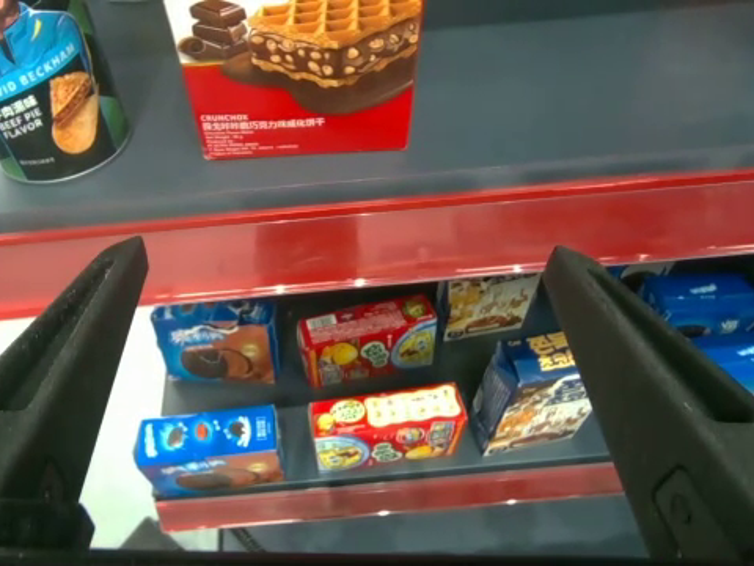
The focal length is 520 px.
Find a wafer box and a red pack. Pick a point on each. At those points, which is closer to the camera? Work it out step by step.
Wafer box: pixel (299, 65), depth ~ 20.6 cm
Red pack: pixel (369, 340), depth ~ 56.3 cm
Depths: 20.6 < 56.3
Closer: wafer box
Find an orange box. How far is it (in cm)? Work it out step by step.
Location: (401, 425)
Opposite edges: (314, 438), (465, 417)
Span in the image = sqrt((465 - 314)**2 + (438 - 417)**2) = 152 px
Real span ~ 14.1 cm
Depth = focal length * real span / span in the image = 520 * 14.1 / 152 = 48.2 cm
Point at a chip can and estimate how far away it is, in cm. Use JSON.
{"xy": [13, 52], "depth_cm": 20.0}
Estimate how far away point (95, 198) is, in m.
0.233
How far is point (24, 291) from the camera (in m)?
0.238
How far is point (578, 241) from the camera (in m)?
0.234
